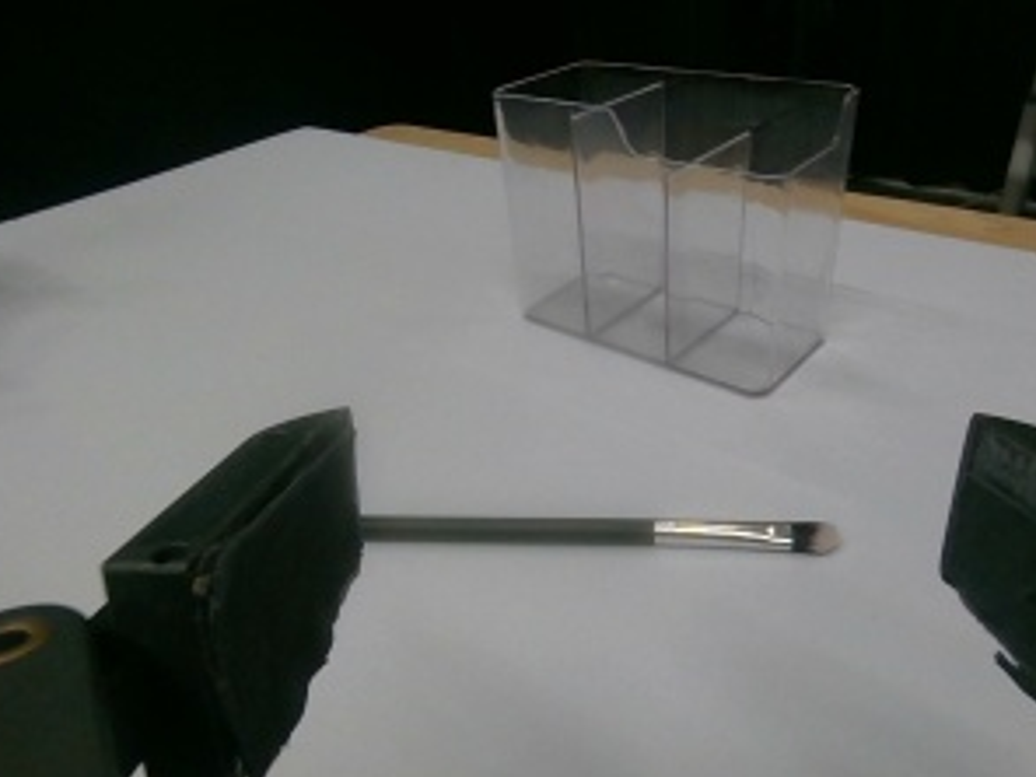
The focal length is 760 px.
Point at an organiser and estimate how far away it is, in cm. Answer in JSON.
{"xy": [673, 166], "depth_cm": 26.1}
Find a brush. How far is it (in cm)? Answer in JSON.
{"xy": [796, 537], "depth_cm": 22.8}
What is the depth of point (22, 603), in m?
0.229
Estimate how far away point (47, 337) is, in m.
0.377
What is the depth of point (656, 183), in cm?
26.9
